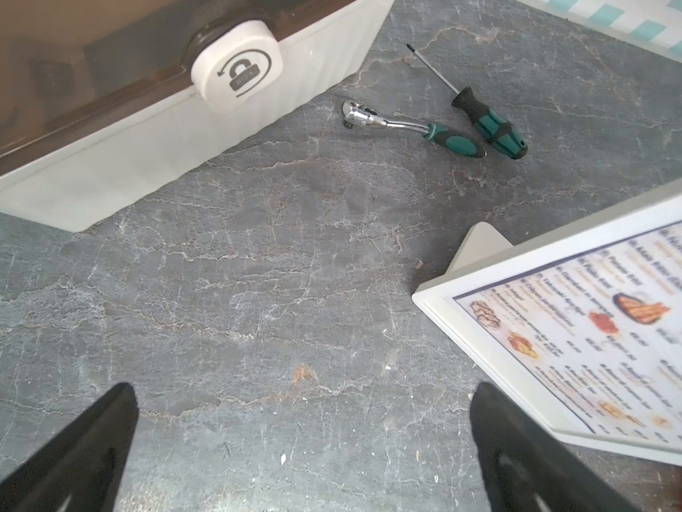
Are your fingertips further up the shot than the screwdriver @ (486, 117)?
no

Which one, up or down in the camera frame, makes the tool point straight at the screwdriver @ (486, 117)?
up

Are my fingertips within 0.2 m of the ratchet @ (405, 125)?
no

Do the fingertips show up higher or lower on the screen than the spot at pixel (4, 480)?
higher

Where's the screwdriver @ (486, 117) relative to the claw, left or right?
right

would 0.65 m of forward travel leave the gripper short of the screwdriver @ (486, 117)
no

